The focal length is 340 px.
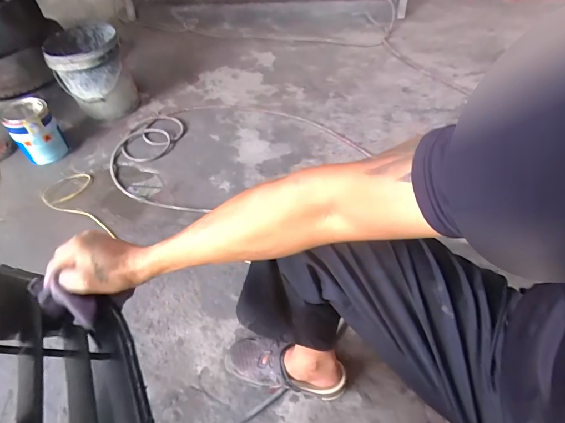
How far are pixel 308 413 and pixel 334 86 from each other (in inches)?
52.58

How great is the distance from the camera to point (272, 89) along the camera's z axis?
5.250 feet

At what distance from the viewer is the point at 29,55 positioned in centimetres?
150.3

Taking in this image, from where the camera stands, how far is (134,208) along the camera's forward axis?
118.4 cm

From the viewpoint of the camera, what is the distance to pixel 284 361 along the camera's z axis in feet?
2.357

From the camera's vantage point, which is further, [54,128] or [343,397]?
[54,128]

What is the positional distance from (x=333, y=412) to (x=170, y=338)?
0.425m

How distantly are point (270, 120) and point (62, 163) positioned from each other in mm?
849

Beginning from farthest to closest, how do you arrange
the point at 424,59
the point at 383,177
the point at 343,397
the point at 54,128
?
the point at 424,59
the point at 54,128
the point at 343,397
the point at 383,177

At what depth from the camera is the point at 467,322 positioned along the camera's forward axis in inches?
17.72

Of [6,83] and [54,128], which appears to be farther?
[6,83]

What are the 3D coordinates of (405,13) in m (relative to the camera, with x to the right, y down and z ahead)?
(0.696, -1.129, 1.989)

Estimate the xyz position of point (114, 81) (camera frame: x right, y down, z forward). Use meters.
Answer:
(-0.688, -0.529, 1.371)

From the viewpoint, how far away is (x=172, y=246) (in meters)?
0.398

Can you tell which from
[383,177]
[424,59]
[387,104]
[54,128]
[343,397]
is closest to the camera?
[383,177]

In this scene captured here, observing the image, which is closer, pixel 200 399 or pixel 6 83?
pixel 200 399

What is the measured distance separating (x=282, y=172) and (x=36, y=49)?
1302mm

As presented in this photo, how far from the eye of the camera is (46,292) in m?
0.399

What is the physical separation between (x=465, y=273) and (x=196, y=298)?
68.3 centimetres

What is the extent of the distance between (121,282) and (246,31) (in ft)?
5.692

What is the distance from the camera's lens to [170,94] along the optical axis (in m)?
1.655

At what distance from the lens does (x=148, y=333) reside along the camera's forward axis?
2.842 feet

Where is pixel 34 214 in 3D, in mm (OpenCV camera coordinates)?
(-878, 11, 1172)
